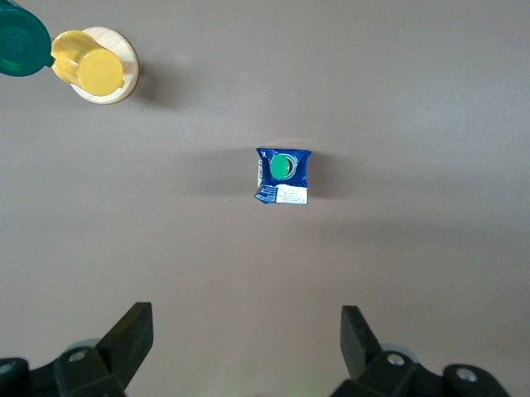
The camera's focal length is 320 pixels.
The yellow cup near (87,65) lies to the gripper's left.
To be aimed dead at the yellow cup near (87,65), I should move in my camera view up.
